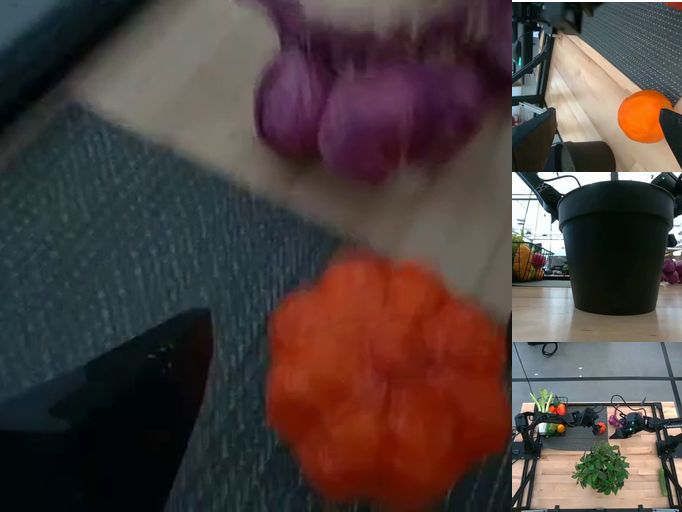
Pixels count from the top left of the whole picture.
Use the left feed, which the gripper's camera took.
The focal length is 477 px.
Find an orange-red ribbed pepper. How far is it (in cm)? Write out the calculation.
Pixel: (384, 380)
Endpoints: (266, 375), (506, 392)
Size in the image = √((506 - 266)² + (392 - 375)²) = 241 px
Physical size ≈ 7.2 cm
Depth = focal length × physical size / size in the image = 477 × 7.2 / 241 = 14.3 cm
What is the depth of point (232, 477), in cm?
16.8
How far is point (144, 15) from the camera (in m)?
0.267
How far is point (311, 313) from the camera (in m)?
0.144
